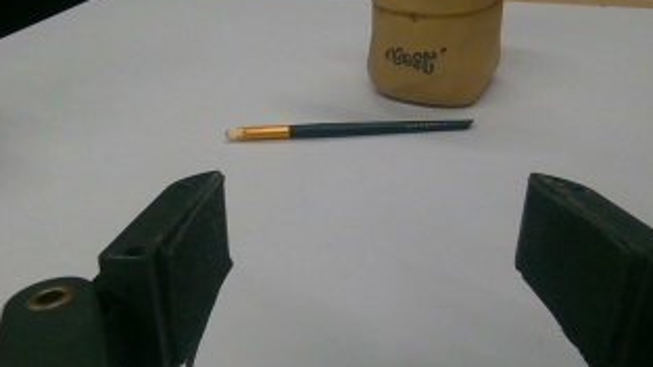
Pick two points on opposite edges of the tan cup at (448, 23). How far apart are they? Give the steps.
Real size ≈ 7.1 cm
Edges: (374, 18), (499, 28)
Size in the image = √((499 - 374)² + (28 - 18)²) = 125 px
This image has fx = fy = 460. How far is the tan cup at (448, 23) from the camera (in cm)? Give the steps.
Depth = focal length · real size / size in the image = 460 · 7.1 / 125 = 26.1 cm
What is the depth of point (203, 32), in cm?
45.2
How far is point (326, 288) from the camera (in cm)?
19.2
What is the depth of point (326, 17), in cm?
43.5
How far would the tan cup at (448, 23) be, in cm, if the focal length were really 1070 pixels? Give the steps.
Depth = focal length · real size / size in the image = 1070 · 7.1 / 125 = 60.8 cm
